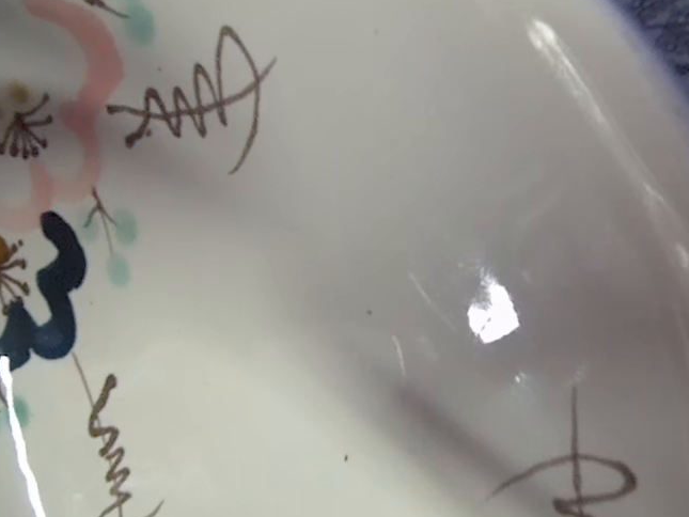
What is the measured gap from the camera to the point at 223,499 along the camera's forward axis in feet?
0.507

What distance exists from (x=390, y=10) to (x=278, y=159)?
0.116 ft

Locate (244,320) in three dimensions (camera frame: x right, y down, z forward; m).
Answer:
(-0.018, 0.011, 0.144)

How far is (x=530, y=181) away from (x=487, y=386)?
1.28 inches

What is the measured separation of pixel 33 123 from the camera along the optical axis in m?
0.162

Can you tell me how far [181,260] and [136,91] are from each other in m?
0.032

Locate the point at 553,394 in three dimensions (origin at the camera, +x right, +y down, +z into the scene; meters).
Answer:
(0.032, 0.019, 0.106)

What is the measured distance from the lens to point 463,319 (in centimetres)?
11.4

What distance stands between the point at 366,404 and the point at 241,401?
30mm

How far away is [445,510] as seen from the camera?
0.402ft

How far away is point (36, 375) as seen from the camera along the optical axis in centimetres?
18.0

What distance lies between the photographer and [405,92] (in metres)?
0.110

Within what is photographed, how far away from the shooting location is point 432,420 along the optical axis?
0.122 meters

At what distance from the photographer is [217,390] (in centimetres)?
15.2

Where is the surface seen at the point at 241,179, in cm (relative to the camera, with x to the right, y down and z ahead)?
(-1.8, -1.4, 13.7)

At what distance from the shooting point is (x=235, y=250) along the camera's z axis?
0.142 metres
